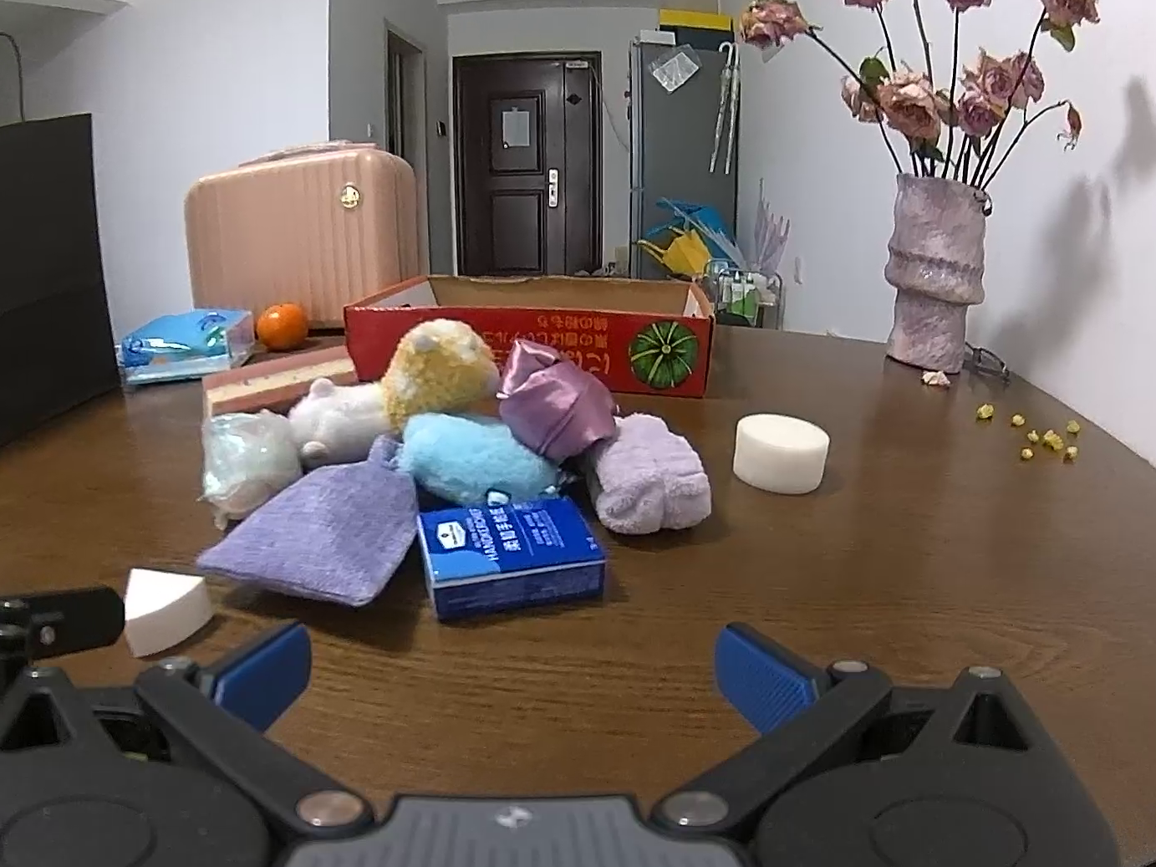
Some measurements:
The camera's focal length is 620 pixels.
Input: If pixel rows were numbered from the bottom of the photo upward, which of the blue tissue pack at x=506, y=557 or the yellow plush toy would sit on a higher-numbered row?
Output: the yellow plush toy
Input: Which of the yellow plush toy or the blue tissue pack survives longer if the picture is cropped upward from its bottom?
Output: the yellow plush toy
